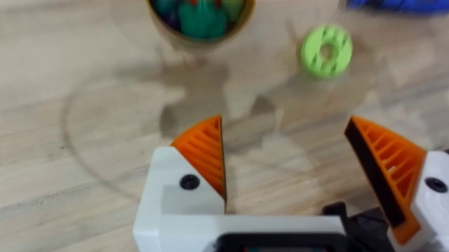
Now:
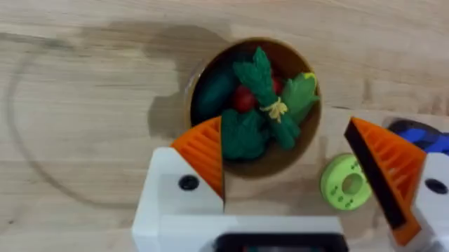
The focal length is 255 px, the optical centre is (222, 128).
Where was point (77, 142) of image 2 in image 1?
[86, 76]
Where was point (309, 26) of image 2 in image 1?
out of view
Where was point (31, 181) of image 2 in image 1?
[64, 114]
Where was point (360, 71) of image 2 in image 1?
out of view
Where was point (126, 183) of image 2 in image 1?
[132, 99]
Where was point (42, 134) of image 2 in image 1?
[59, 77]
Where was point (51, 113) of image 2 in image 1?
[60, 59]
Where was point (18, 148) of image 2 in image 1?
[47, 91]
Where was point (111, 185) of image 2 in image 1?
[122, 104]
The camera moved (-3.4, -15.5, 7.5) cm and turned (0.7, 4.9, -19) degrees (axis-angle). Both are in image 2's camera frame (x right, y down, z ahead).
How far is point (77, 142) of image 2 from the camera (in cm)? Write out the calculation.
Same point in image 1: (86, 76)
Lens distortion: small
Without the rotation = (86, 76) rotated by (-0.7, -4.9, 19) degrees = (83, 30)
Disparity in y = 30 − 142 = -112 px
Pixels from centre = 30 − 128 = -98 px
Depth = (focal length × move down − pixels from centre × move ahead) ÷ disparity = (255 × (-15.5) − (-98) × 7.5) ÷ (-112) = (-3952.5 − (-735)) ÷ (-112) = -3217.5 ÷ (-112) = 28.7 cm
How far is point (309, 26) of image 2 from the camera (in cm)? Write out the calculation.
Same point in image 1: out of view, so can't triangulate
Depth by eye ≈ 34.6 cm
